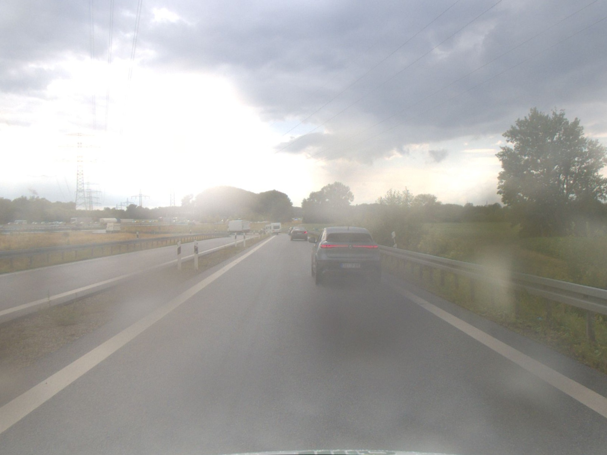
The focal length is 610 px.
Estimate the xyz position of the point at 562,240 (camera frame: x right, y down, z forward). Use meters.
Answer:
(5.68, 0.28, 13.35)

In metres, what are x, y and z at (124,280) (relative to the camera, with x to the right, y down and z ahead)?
(-5.32, 1.50, 18.32)

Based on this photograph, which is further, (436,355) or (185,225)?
(185,225)

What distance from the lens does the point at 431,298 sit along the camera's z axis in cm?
1351

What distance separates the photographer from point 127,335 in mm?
8568

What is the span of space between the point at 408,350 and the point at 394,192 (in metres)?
31.9

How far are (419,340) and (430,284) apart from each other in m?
8.01

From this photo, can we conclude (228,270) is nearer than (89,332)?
No

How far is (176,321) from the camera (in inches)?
398

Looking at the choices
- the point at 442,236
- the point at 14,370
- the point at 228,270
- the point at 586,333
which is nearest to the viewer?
the point at 14,370

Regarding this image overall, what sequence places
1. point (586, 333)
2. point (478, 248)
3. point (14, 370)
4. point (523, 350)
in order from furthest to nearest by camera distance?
point (478, 248) > point (586, 333) > point (523, 350) > point (14, 370)

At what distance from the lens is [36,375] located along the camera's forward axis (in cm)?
634

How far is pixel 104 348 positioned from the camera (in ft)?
25.1

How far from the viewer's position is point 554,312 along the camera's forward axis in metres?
10.2

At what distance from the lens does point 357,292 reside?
594 inches

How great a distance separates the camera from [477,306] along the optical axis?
1214 cm

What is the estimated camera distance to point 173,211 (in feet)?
73.9

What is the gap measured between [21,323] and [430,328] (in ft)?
22.5

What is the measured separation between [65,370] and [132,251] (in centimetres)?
3877

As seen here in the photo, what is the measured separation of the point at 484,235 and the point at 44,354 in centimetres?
2030

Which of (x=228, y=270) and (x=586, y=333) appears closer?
(x=586, y=333)

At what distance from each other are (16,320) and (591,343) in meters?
8.86

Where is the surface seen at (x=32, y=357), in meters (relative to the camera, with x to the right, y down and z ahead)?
(-3.29, 1.51, 7.49)
